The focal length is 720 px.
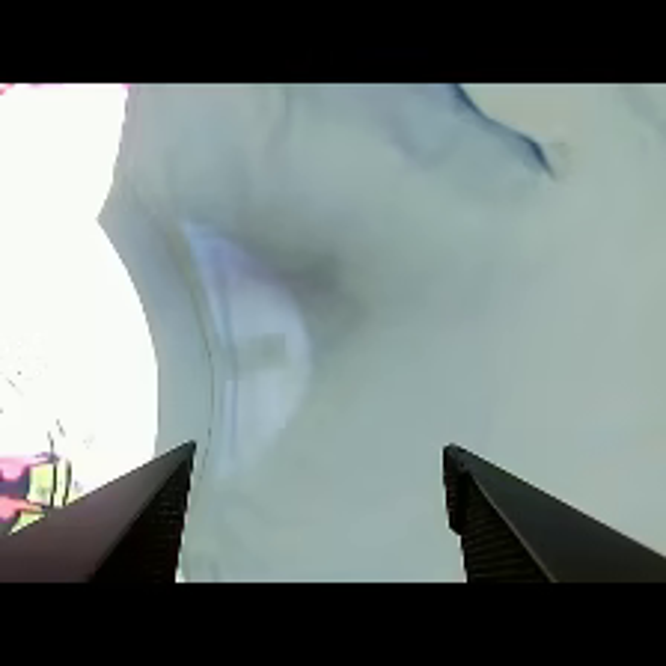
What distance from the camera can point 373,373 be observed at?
40.1cm

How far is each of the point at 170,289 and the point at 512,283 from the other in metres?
0.199

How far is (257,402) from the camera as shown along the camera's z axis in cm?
38.1

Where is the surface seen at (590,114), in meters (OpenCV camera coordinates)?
(0.161, -0.132, 0.411)

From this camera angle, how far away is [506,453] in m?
0.444

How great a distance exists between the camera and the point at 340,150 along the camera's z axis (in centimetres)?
36.7

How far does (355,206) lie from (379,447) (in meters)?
0.138

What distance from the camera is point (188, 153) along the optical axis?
1.123 ft

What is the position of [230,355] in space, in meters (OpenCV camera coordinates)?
(-0.042, 0.006, 0.370)

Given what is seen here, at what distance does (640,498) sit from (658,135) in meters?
0.240

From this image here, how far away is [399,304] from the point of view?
1.304ft

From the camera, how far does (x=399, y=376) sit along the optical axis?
16.04 inches

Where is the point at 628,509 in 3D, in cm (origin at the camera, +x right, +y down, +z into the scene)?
(21.8, 11.4, 48.9)

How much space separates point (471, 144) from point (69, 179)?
0.211 m

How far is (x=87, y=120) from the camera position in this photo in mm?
324

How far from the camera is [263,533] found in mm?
399

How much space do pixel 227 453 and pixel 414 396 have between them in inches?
4.45
